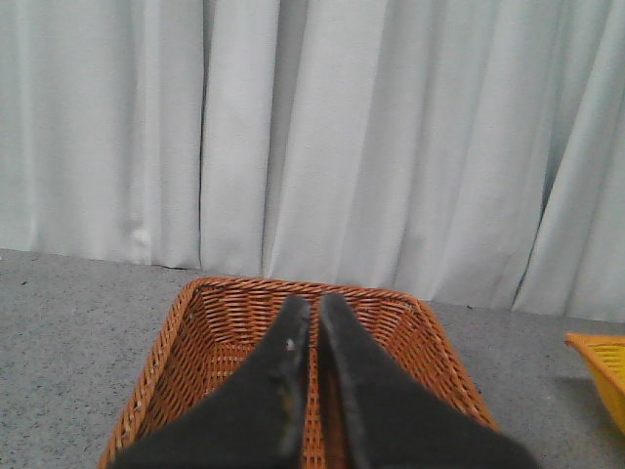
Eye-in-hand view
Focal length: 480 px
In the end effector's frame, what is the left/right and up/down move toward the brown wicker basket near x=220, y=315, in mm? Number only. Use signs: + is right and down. (-88, 189)
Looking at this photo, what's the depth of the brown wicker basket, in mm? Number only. 480
